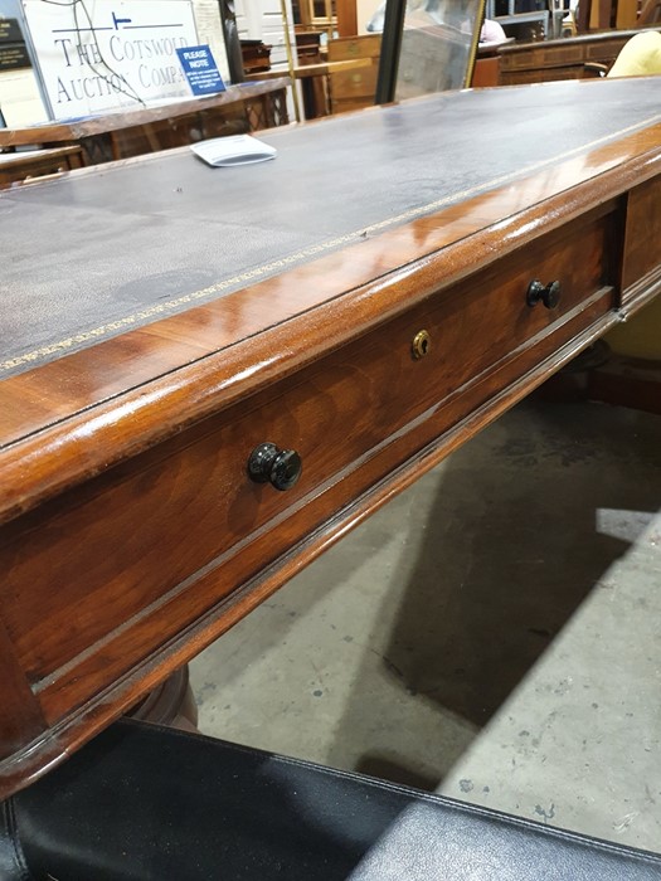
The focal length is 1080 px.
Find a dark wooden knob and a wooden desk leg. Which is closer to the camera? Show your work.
Dark wooden knob: pixel (275, 466), depth ≈ 107.9 cm
Wooden desk leg: pixel (170, 704), depth ≈ 158.5 cm
Depths: 107.9 < 158.5
Closer: dark wooden knob
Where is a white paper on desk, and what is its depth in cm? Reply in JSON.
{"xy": [233, 150], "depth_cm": 179.0}
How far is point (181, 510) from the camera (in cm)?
104.8
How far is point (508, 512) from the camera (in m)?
2.245
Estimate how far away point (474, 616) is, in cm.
198.7
